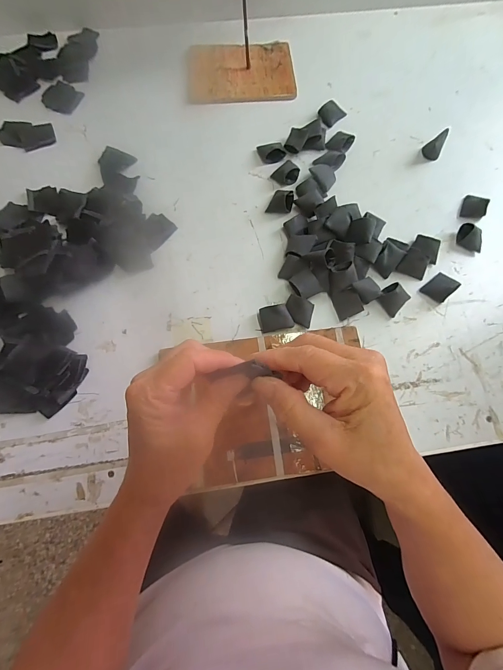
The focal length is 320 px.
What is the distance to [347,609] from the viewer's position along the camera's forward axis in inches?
13.38

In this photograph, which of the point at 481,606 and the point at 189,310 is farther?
the point at 189,310

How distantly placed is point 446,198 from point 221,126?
406 mm

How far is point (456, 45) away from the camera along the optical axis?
2.129 feet

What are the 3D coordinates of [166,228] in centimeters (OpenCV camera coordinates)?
(-13.2, -16.6, 49.8)

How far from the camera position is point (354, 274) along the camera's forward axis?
1.493 feet

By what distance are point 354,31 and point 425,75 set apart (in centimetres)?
17.9

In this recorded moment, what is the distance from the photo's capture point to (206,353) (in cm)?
20.3

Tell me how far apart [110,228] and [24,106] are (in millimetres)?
340

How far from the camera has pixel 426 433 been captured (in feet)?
1.381

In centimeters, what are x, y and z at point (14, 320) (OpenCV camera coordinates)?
(-33.3, -2.1, 45.0)

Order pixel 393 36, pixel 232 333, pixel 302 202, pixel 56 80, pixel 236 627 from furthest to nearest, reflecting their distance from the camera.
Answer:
1. pixel 393 36
2. pixel 56 80
3. pixel 302 202
4. pixel 232 333
5. pixel 236 627

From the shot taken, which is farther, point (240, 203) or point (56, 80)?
point (56, 80)

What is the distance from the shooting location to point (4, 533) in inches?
42.00

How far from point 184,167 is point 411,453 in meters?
0.541

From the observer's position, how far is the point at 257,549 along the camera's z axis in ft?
1.273

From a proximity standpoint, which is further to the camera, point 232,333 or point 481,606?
point 232,333

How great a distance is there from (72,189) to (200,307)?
0.972 ft

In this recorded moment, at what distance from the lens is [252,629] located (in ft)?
0.925

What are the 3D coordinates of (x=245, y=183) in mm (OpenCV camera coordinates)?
(-10, -254, 536)

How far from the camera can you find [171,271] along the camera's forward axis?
1.581ft

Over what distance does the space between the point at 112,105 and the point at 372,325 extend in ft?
1.942

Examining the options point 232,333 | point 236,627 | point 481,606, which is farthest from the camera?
point 232,333
